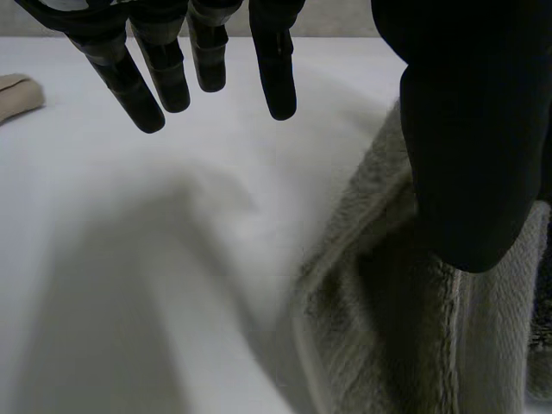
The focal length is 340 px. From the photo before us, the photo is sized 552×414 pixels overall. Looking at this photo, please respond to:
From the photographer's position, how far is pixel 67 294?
152mm

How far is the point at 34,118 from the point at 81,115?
34 millimetres

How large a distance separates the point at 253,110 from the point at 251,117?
0.018 m

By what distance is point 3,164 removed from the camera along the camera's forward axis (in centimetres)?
21.8

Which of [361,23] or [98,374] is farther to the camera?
[361,23]

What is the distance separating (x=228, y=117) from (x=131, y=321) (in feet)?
0.718

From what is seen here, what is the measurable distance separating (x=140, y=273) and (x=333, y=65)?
1.546 feet

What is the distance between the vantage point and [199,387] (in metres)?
0.130

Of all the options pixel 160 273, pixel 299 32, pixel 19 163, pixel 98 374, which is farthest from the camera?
pixel 299 32

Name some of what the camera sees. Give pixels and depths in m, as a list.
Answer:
- tan cloth (17, 94): 0.266 m

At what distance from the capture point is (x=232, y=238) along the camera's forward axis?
0.194 metres

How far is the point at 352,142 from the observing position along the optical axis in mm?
307

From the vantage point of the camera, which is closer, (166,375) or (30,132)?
(166,375)

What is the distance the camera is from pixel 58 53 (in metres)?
0.436

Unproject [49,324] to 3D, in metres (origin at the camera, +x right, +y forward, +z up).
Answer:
(-0.095, 0.141, -0.048)

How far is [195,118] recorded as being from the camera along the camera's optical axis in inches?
12.11

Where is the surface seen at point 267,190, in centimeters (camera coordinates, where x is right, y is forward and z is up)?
(-0.6, 23.3, 1.4)

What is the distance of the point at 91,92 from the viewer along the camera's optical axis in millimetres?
329
